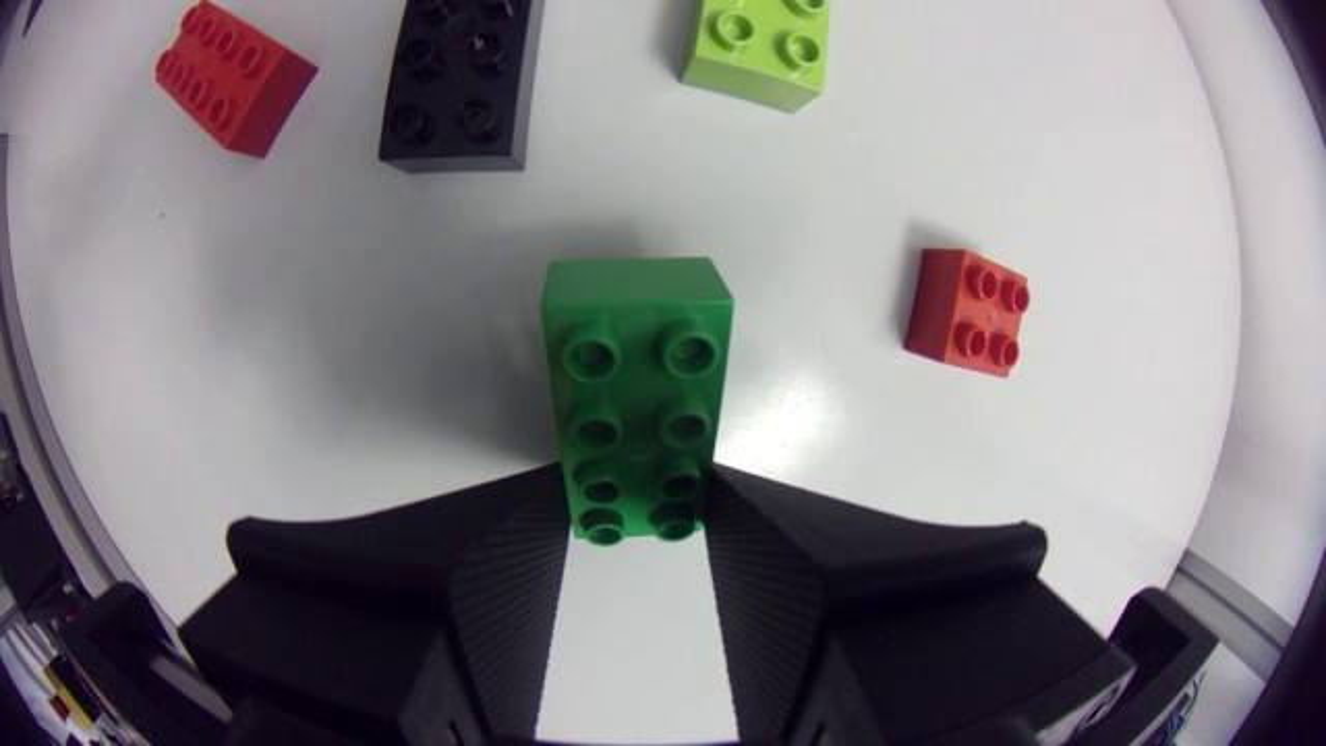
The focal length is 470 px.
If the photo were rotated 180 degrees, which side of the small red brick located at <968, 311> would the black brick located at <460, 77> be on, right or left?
right
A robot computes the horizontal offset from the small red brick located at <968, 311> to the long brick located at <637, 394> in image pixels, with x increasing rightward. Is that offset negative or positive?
negative
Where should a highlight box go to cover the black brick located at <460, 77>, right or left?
left
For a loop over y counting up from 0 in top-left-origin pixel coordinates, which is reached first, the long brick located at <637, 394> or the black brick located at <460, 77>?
the black brick
